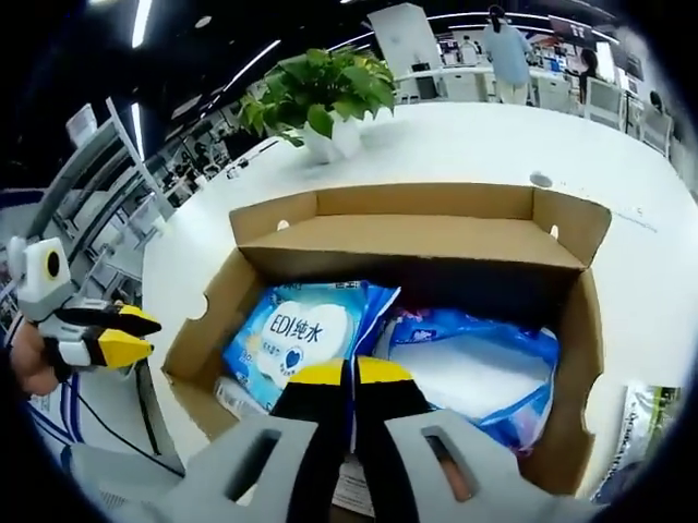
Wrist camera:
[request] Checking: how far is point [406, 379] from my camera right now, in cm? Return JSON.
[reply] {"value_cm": 8.4}
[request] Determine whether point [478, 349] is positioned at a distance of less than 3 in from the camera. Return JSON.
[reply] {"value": false}
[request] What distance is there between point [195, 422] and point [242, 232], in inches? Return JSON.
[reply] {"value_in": 7.3}
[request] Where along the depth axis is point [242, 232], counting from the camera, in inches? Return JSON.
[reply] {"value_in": 8.8}
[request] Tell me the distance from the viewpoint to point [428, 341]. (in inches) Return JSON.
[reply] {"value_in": 5.2}
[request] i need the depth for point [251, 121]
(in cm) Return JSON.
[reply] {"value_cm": 42.4}
